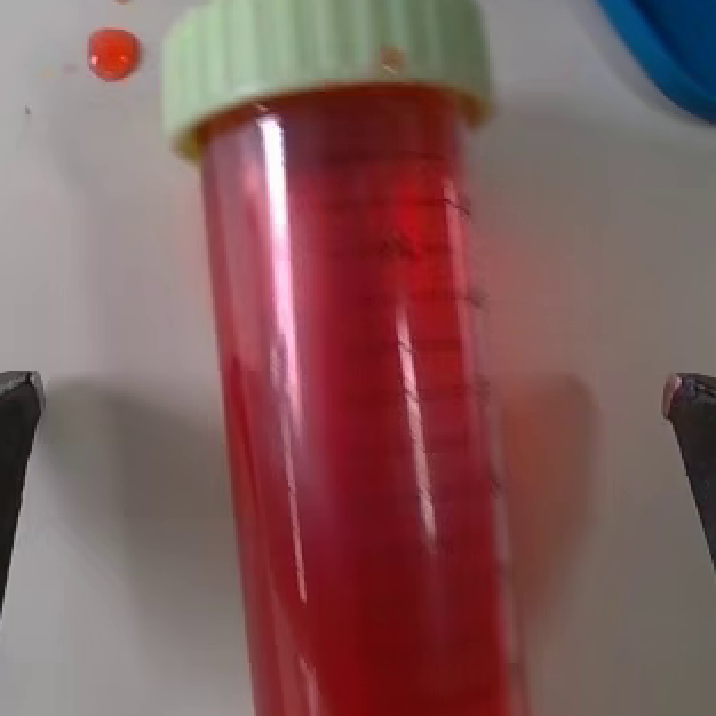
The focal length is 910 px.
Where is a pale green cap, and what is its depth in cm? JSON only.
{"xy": [325, 49], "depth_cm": 8.7}
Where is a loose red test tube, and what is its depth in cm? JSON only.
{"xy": [371, 538], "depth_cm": 8.7}
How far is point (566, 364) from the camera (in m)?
0.113
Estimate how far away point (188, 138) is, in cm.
9.9
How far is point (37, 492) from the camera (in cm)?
10.4
